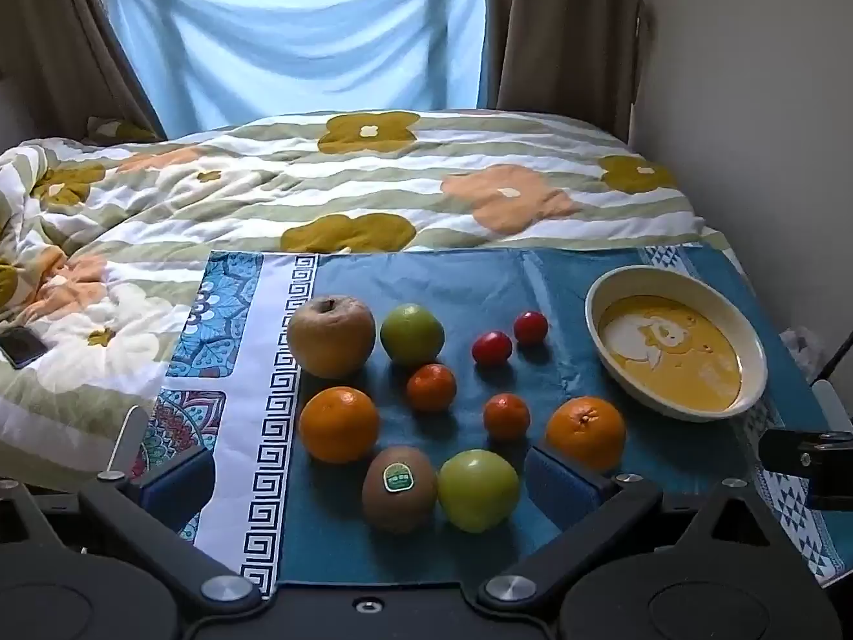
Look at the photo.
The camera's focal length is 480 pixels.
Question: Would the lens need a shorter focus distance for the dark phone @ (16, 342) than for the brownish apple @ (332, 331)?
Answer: no

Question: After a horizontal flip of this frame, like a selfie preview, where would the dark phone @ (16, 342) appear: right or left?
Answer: right

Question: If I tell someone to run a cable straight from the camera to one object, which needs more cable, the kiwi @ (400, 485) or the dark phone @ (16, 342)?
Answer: the dark phone

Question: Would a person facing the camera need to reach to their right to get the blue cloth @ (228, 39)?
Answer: yes

